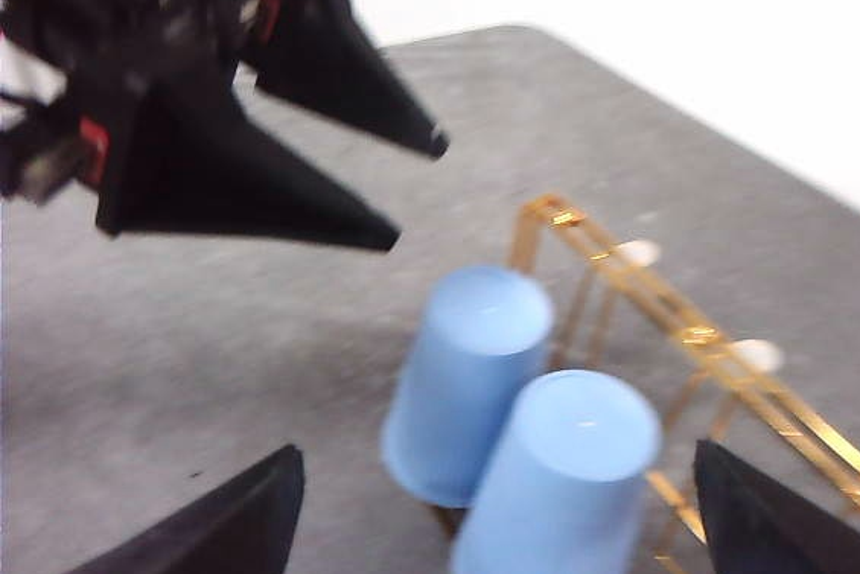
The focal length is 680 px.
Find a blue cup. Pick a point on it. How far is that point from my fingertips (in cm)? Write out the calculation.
Where the fingertips would meet: at (504, 465), depth ≈ 12.3 cm
Blue cup: at (550, 532), depth ≈ 26.7 cm
Forward = object depth − fingertip depth = 26.7 − 12.3 = 14.4 cm
Right of the fingertips ≈ 1.9 cm
Down from the fingertips ≈ 6.0 cm
Distance = √(forward² + right² + down²) = √(14.4² + 1.9² + 6.0²) = 15.7 cm
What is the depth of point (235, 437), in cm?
42.2
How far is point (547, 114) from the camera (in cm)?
77.3
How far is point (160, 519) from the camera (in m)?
0.38
